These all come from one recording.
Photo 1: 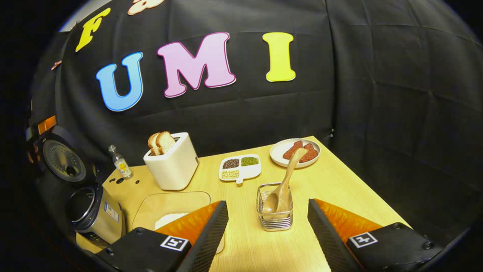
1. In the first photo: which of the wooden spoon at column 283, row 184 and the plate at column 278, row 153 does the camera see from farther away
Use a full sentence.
Between the wooden spoon at column 283, row 184 and the plate at column 278, row 153, the object deeper in the scene is the plate.
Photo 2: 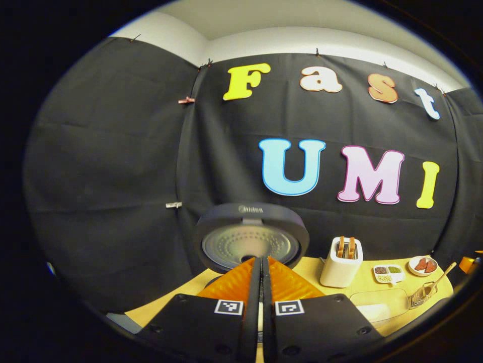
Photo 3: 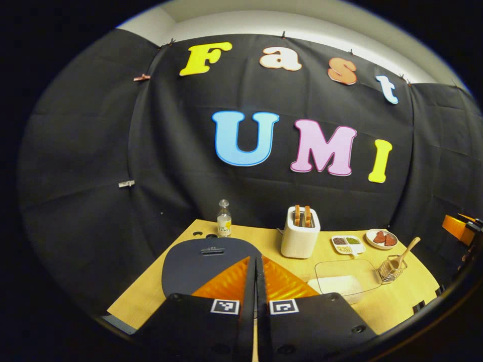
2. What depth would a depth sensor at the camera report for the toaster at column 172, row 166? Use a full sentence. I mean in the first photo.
Measured from the camera, the toaster at column 172, row 166 is 19.4 inches away.
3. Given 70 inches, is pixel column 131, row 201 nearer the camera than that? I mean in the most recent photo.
Yes.
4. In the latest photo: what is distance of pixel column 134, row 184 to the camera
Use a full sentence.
Pixel column 134, row 184 appears at a camera distance of 32.4 inches.
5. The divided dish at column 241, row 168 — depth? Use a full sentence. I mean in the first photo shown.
Seen from the camera, the divided dish at column 241, row 168 lies at a depth of 23.3 inches.
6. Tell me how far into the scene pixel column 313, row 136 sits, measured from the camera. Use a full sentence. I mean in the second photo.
Seen from the camera, pixel column 313, row 136 lies at a depth of 27.5 inches.
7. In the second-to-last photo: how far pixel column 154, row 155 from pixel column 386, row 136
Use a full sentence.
A string stretched from pixel column 154, row 155 to pixel column 386, row 136 would measure 48.3 inches.
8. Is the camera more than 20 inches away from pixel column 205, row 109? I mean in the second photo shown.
Yes.
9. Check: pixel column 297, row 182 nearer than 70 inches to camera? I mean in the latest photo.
Yes.
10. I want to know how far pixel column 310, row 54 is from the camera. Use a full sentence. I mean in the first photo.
The range from the camera to pixel column 310, row 54 is 28.6 inches.
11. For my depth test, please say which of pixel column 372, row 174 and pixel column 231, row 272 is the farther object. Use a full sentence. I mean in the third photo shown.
For pixel column 372, row 174 versus pixel column 231, row 272, the deeper object is pixel column 372, row 174.
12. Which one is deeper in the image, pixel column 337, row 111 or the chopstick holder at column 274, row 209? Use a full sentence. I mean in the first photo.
For the chopstick holder at column 274, row 209 versus pixel column 337, row 111, the deeper object is pixel column 337, row 111.
